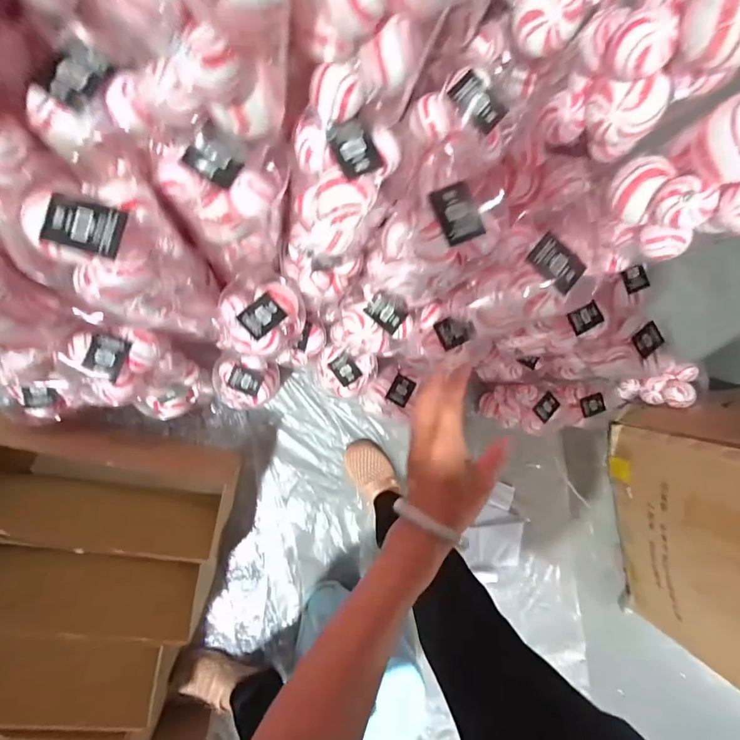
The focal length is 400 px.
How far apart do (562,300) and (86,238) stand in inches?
19.24

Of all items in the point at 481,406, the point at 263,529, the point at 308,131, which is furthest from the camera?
the point at 481,406

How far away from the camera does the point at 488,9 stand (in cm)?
43.6

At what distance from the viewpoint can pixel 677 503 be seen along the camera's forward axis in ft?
3.183

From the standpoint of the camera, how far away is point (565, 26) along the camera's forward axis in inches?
16.07

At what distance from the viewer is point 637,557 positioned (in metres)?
1.103

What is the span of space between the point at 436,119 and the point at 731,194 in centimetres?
29.4

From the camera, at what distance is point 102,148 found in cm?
39.7

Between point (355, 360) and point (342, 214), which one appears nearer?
point (342, 214)

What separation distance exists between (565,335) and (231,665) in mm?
1065

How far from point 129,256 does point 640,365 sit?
81.5cm

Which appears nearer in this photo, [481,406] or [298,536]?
[298,536]

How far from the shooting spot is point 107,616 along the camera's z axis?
3.717 ft

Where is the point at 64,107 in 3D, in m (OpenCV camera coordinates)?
(-0.281, -0.241, 0.367)

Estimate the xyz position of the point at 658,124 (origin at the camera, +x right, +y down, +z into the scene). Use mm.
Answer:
(294, -250, 407)

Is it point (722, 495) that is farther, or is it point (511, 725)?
point (722, 495)

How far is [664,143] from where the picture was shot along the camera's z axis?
0.414 m

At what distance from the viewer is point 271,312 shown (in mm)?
611

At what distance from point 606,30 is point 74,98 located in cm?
49.1

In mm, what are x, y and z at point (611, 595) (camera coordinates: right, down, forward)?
(738, 688, 1222)

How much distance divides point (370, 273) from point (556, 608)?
1.127m

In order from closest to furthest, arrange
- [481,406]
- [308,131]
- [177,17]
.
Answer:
1. [177,17]
2. [308,131]
3. [481,406]

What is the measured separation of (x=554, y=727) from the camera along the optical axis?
0.453m
